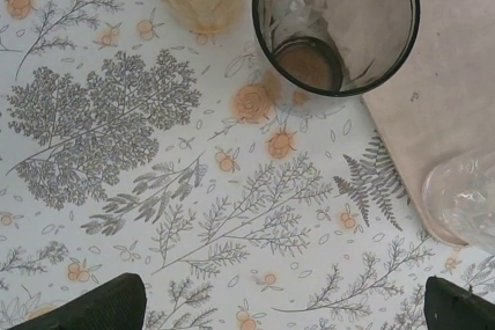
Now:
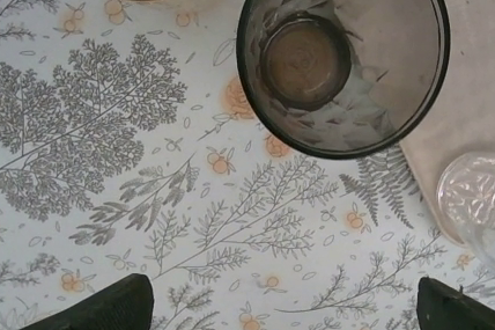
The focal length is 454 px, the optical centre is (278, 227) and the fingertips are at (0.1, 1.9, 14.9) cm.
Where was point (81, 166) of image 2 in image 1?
[101, 159]
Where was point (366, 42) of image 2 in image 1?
[353, 51]
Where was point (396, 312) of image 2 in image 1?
[389, 315]
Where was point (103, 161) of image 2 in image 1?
[121, 156]
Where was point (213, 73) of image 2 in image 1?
[224, 83]
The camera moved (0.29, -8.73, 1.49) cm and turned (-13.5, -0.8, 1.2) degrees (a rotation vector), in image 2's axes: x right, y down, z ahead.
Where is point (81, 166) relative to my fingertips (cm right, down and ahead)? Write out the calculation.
Match in image 1: (101, 159)
Lens distortion: small
With the camera's turn undone = (101, 159) rotated by (13.5, 0.8, -1.2) degrees = (94, 48)
Disparity in y = 48 - 166 = -118 px
Pixels from centre = 48 - 227 = -179 px
Depth = (focal length * move down - pixels from centre * move ahead) / disparity = (454 * (-8.73) - (-179) * 1.49) / (-118) = (-3963.42 - (-266.71)) / (-118) = -3696.71 / (-118) = 31.3 cm
Right of the camera ≈ -13.7 cm
Down from the camera ≈ -4.3 cm
From the fingertips = (right, down, depth) - fingertips = (-13.7, -4.3, 31.3) - (0.1, 1.9, 14.9) = (-13.8, -6.2, 16.4) cm
Is that point where the fingertips would close? no
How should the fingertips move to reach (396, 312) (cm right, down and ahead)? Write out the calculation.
Match in image 1: (389, 315)
Lens distortion: small
With the camera's turn undone = (389, 315) rotated by (13.5, 0.8, -1.2) degrees = (395, 205)
Disparity in y = 205 - 312 = -107 px
Pixels from centre = 205 - 227 = -22 px
Depth = (focal length * move down - pixels from centre * move ahead) / disparity = (454 * (-8.73) - (-22) * 1.49) / (-107) = (-3963.42 - (-32.78)) / (-107) = -3930.64 / (-107) = 36.7 cm
Right of the camera = (x - centre x) * depth / focal length = (396 - 278) * 36.7 / 454 = 9.5 cm
Down from the camera = (y - centre y) * depth / focal length = (312 - 227) * 36.7 / 454 = 6.9 cm
From the fingertips = (right, down, depth) - fingertips = (9.5, 6.9, 36.7) - (0.1, 1.9, 14.9) = (9.4, 5.0, 21.8) cm
Is that point where the fingertips would close? no
